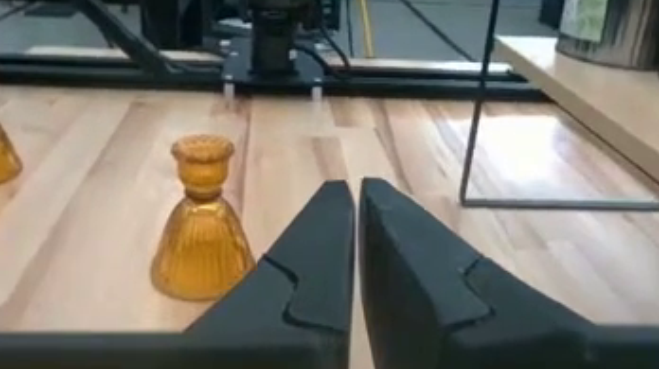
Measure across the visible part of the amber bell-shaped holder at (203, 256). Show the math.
Physical size ≈ 10.2 cm
Opposite edges: (196, 299), (224, 139)
Size in pixels = √((224 − 196)² + (299 − 139)²) = 162 px
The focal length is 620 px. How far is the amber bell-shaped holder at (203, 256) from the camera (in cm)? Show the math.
Depth = focal length × physical size / size in pixels = 620 × 10.2 / 162 = 39.0 cm
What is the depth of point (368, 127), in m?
0.677
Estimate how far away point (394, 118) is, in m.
0.706
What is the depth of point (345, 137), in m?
0.650
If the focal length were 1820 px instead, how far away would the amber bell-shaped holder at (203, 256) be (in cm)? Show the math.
Depth = focal length × physical size / size in pixels = 1820 × 10.2 / 162 = 114.6 cm
